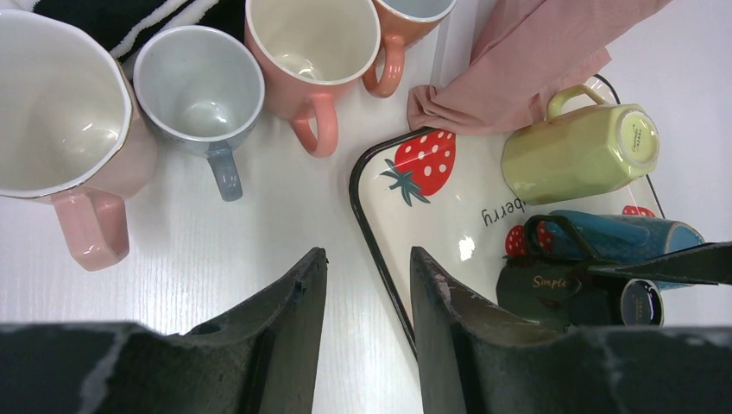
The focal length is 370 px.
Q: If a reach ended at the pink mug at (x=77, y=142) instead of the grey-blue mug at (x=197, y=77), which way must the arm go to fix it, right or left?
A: Right
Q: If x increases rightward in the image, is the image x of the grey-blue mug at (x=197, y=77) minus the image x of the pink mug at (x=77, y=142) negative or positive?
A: Positive
